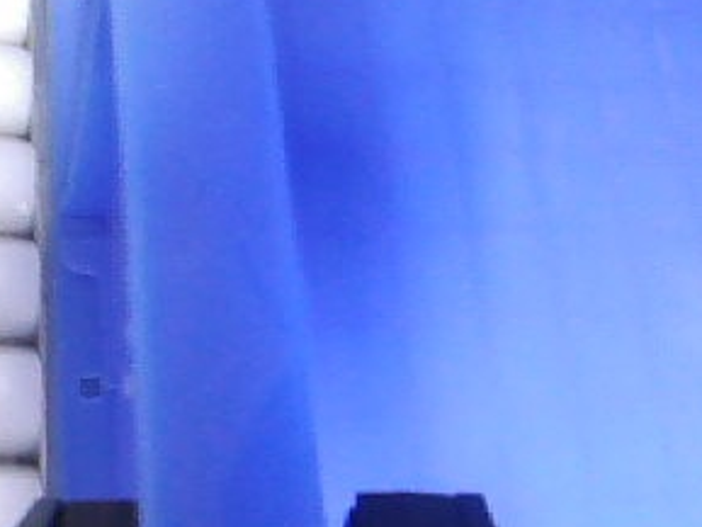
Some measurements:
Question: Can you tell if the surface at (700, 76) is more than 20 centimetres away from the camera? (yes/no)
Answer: Yes.

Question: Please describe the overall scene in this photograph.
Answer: A smooth blue surface fills most of the view, with a long raised fold or edge running down its left part and softer shading to the right. A column of rounded white shapes lines the far left edge. Two dark tips, probably the gripper's fingers, are visible at the bottom.

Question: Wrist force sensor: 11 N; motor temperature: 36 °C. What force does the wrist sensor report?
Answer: The wrist force sensor reports 11 N.

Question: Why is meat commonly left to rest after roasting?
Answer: Resting allows the meat to retain more of its juices when it is carved.

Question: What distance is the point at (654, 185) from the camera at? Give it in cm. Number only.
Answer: 31.8

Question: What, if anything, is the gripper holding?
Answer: Nothing that can be seen.

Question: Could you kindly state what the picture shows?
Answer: The picture shows a close view of a blue surface with a lengthwise fold or edge, beside a row of rounded white shapes.

